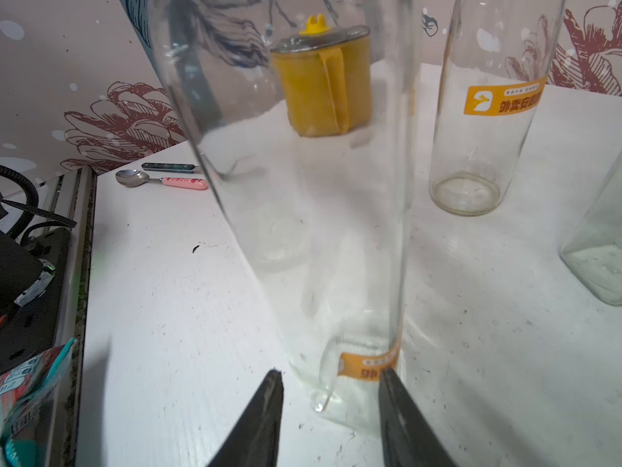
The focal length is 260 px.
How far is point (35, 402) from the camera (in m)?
0.17
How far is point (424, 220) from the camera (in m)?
0.27
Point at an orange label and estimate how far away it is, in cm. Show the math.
Location: (502, 100)
Endpoints: (465, 103), (541, 93)
Span in pixels = √((541 - 465)² + (103 - 93)²) = 77 px
Real span ≈ 5.3 cm
Distance = focal length × real span / span in pixels = 260 × 5.3 / 77 = 17.9 cm
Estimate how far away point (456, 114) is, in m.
0.21
